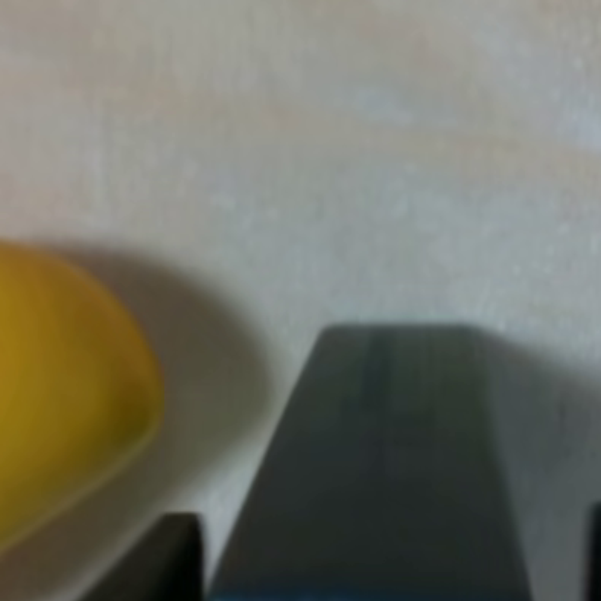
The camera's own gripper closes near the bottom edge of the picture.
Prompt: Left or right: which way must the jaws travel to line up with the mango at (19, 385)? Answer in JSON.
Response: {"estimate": "left"}

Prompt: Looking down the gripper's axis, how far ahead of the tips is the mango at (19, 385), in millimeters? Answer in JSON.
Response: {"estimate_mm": 40}

